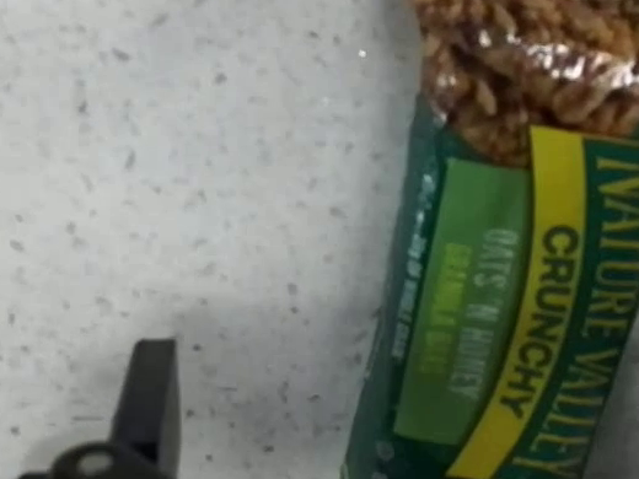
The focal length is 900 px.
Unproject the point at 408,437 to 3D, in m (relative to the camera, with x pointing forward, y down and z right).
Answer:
(0.161, 0.036, 0.016)

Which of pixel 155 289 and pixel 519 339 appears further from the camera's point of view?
pixel 155 289

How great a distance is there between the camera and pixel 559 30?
13.6 centimetres

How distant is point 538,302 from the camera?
14.9 centimetres

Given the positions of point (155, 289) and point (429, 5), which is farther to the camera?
point (155, 289)

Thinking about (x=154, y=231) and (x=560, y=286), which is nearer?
(x=560, y=286)

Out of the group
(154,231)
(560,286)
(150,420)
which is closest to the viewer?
(150,420)

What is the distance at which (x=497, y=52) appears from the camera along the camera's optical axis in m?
0.136

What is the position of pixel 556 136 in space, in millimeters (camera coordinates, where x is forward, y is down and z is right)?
(138, -15, 35)

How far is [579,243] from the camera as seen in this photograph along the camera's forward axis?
0.144 metres

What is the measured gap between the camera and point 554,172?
0.140 meters

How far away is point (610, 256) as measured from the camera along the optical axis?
145 millimetres

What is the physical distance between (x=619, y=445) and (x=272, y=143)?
0.094 m

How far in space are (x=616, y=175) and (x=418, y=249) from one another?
3.2cm

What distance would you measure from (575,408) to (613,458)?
0.127 feet

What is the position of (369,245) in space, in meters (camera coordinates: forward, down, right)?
(0.171, 0.001, 0.009)

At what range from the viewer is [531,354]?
15.3 centimetres

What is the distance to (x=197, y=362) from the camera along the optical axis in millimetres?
181

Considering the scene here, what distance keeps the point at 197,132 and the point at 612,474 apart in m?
0.110

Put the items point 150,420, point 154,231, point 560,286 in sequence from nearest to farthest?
1. point 150,420
2. point 560,286
3. point 154,231

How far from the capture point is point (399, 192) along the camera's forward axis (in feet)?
0.549

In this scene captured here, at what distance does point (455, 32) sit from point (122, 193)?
0.226 ft

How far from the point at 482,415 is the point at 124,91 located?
86mm
